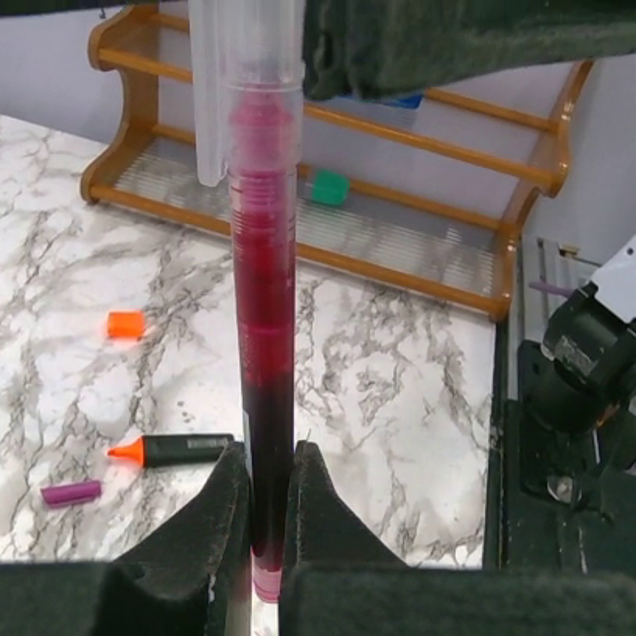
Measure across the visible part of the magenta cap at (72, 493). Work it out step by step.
Physical size ≈ 4.0 cm
Endpoints: (43, 498), (100, 490)
Apparent size = √((100 - 43)² + (498 - 490)²) = 58 px
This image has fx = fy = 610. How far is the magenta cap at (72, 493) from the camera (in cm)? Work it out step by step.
Distance = focal length · physical size / apparent size = 610 · 4.0 / 58 = 42.1 cm
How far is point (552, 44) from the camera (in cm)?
7.3
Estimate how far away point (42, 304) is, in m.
0.581
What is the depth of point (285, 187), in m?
0.088
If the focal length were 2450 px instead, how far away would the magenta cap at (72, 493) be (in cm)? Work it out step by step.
Distance = focal length · physical size / apparent size = 2450 · 4.0 / 58 = 169.0 cm
